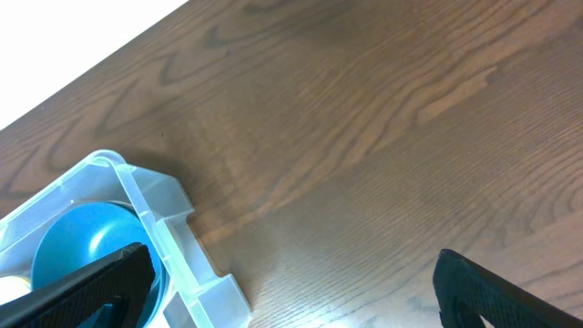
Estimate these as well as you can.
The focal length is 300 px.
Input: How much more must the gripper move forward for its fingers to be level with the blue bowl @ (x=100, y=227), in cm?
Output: 24.7
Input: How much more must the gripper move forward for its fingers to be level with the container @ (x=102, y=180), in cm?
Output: 23.8
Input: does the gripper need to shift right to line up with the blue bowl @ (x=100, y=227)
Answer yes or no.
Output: No
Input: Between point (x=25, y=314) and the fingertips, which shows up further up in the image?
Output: The fingertips
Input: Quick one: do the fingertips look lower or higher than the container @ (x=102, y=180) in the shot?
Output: Lower
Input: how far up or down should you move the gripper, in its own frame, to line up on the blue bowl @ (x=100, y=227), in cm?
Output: down: 17.0
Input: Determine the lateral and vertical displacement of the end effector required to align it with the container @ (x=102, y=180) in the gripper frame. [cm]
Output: left: 22.5, then down: 9.5
